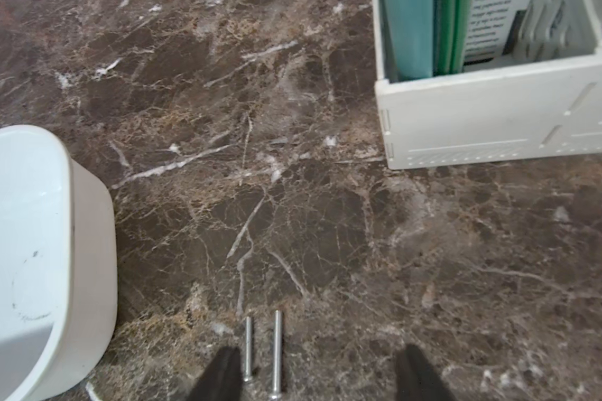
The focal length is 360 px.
The white storage box @ x=21, y=281 lies at roughly 266 mm from the camera.
The lateral offset of the white storage box @ x=21, y=281 from the gripper fingertips is 218 mm left.
